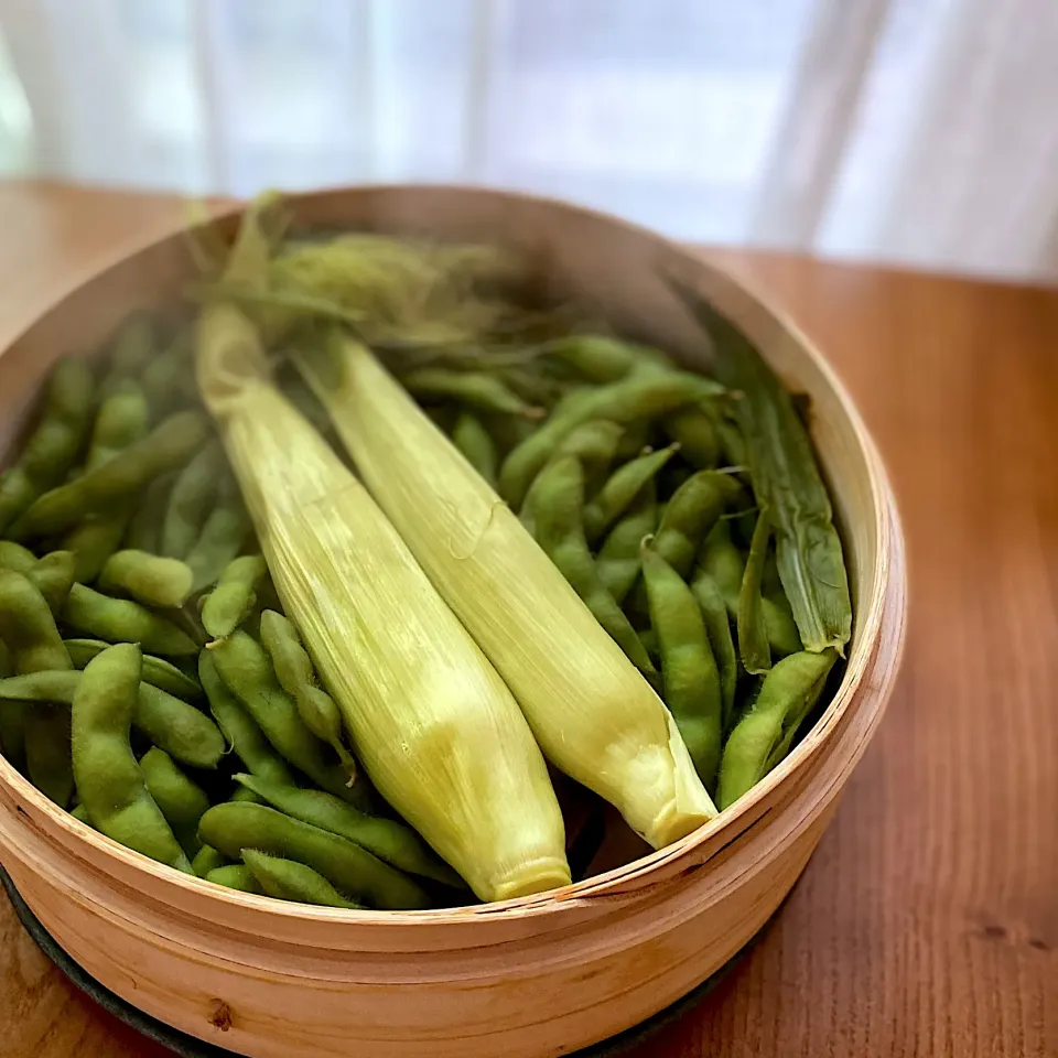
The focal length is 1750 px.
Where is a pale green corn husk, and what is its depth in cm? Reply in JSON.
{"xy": [382, 638], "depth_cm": 46.4}
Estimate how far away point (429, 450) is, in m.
0.515
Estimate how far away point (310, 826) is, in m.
0.437
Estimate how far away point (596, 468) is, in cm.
51.8
